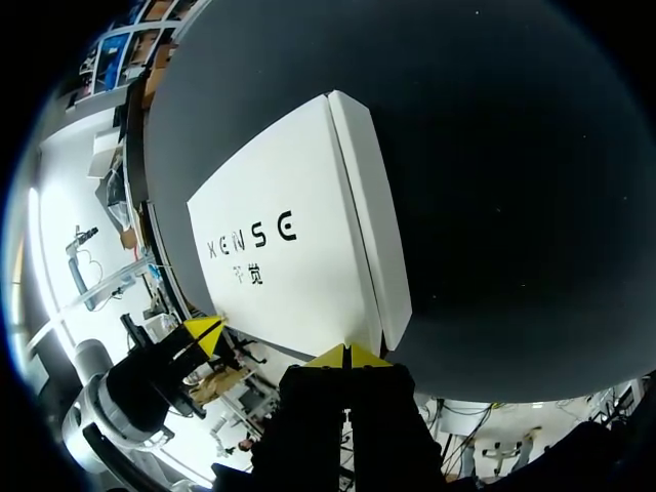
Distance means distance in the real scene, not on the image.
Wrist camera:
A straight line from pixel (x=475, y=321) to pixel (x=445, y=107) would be 13.4 cm long.
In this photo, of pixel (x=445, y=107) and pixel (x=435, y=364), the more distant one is pixel (x=435, y=364).
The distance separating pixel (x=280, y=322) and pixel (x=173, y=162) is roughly 39.5 cm.
